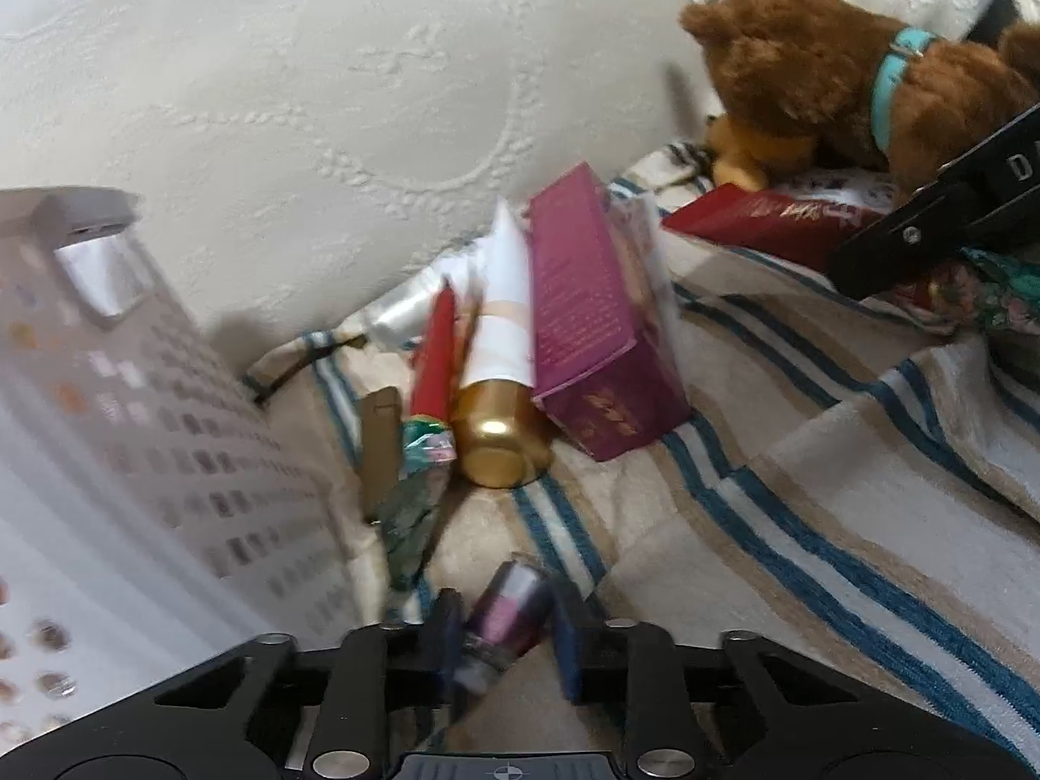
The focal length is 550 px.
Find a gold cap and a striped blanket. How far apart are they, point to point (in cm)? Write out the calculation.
Gold cap: at (500, 428), depth ≈ 18.8 cm
Striped blanket: at (865, 488), depth ≈ 12.6 cm
Offset across the image ≈ 10.1 cm
Depth offset = 18.8 − 12.6 = 6.2 cm
Straight-line distance = √(offset across the image² + depth offset²) = √(10.1² + 6.2²) = 11.9 cm
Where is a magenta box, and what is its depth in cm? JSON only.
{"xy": [606, 378], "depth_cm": 17.4}
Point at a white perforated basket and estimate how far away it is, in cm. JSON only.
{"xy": [101, 518], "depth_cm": 7.2}
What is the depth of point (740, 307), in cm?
21.3
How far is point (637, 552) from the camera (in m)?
0.16
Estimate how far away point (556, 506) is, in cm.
19.1
